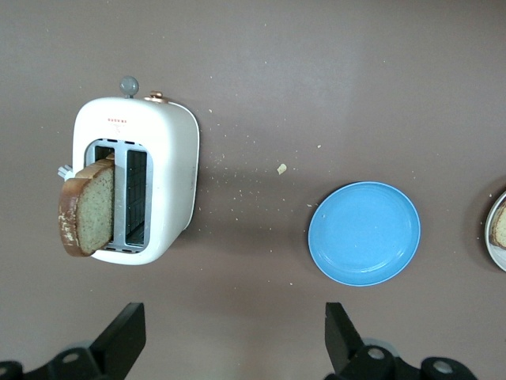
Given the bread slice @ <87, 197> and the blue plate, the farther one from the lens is the blue plate.
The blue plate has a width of 197 mm.
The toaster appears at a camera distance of 372 mm.
